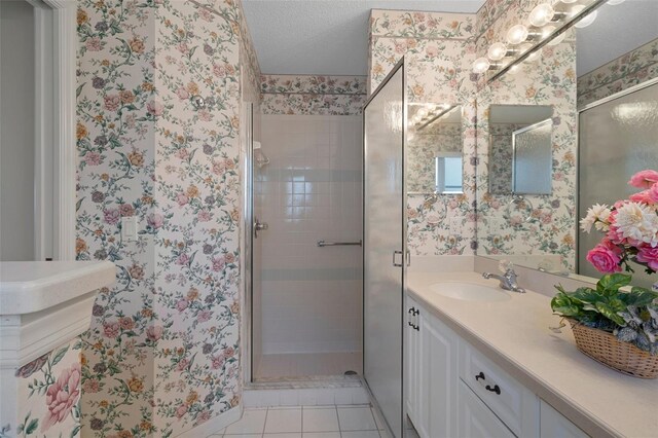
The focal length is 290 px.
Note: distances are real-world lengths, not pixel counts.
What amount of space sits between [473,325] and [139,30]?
1917 millimetres

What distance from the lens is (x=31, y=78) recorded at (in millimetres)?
1278

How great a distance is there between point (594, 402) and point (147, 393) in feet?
5.57

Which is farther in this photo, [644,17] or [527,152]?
[527,152]

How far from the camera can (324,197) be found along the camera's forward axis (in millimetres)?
2686

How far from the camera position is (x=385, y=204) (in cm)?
156

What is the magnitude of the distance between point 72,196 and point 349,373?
202 centimetres

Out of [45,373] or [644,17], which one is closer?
[45,373]

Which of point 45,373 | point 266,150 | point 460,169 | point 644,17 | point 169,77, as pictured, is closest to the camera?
point 45,373

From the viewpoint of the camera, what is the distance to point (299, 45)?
7.26 feet

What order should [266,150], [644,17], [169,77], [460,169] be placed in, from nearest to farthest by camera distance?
[644,17] → [169,77] → [460,169] → [266,150]

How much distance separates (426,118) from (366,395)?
1823mm

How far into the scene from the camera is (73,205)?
133 cm

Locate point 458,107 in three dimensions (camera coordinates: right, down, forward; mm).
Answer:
(812, -702, 1850)

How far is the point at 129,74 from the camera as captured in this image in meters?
1.40

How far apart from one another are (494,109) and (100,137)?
2105mm

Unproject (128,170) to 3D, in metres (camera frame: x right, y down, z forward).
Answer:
(-0.95, -0.23, 1.39)

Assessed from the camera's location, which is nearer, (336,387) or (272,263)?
(336,387)

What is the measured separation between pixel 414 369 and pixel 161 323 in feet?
4.11

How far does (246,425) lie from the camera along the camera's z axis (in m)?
1.69

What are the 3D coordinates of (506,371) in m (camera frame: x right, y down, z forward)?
(0.48, 0.41, 0.79)

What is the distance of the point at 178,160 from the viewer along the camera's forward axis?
1.47 meters

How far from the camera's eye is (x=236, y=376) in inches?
65.9
